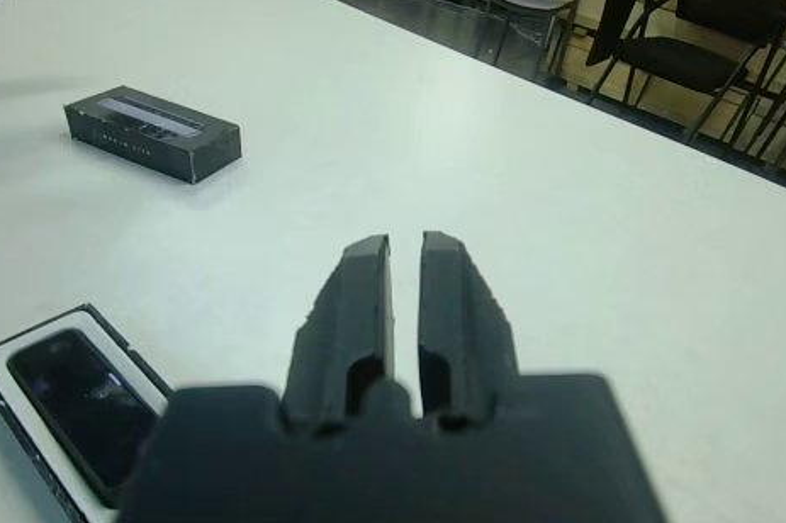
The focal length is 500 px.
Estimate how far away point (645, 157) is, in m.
0.495
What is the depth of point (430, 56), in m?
0.637
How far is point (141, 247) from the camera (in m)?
0.300
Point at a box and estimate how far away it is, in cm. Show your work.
Pixel: (179, 143)
Endpoints: (70, 104), (233, 160)
Apparent span = sqrt((233 - 70)**2 + (160 - 104)**2) = 172 px
Real span ~ 12.7 cm
Depth = focal length * real span / apparent span = 500 * 12.7 / 172 = 36.9 cm
